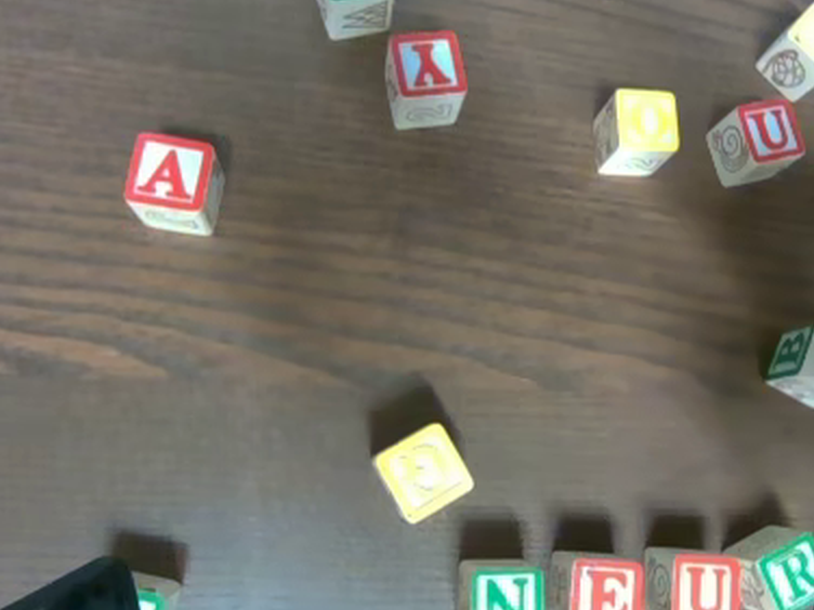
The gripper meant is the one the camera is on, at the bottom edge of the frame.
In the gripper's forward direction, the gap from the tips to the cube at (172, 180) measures 20.8 cm.
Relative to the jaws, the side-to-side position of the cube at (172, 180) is 11.9 cm to the left.
